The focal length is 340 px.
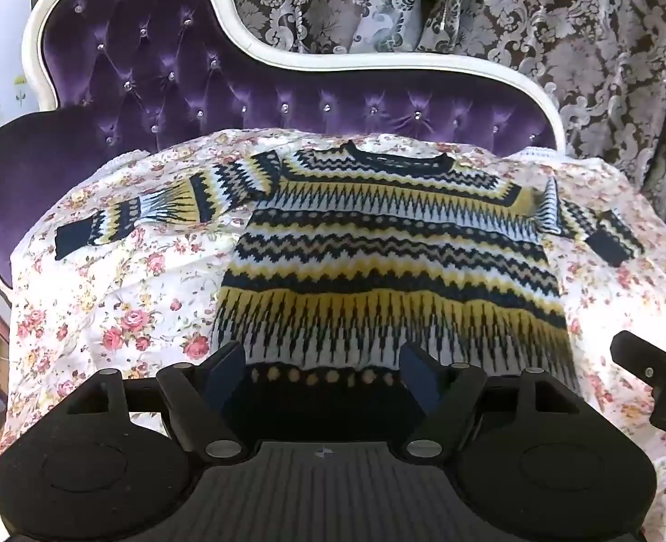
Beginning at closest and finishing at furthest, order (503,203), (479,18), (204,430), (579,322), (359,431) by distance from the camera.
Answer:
(204,430) < (359,431) < (579,322) < (503,203) < (479,18)

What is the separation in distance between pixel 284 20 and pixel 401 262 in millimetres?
595

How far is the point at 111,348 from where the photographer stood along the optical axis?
244mm

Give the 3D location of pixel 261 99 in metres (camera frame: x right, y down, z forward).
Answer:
(-0.148, -0.358, 0.636)

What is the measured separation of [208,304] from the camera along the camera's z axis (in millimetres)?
296

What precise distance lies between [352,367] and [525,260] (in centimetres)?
24.8

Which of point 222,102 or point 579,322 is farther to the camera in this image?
point 222,102

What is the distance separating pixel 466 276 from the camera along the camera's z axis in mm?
322

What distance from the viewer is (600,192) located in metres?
0.558

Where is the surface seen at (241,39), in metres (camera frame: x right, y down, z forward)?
(-0.190, -0.492, 0.582)

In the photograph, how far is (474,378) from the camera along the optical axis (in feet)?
0.294

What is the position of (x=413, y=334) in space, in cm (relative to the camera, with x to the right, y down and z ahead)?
(6.6, 5.1, 27.1)

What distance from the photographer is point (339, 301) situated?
0.994 feet

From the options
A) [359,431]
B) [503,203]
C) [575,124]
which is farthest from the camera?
[575,124]

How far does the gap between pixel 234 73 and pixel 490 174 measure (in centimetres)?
54.4

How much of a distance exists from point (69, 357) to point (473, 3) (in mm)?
849

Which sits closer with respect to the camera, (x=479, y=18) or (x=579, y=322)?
(x=579, y=322)

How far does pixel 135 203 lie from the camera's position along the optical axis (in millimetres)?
415

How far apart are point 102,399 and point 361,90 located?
68.8 centimetres

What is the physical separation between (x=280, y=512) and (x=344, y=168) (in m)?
0.505

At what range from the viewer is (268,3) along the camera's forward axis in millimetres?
531

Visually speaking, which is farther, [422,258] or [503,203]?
[503,203]

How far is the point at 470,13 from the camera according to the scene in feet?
1.664
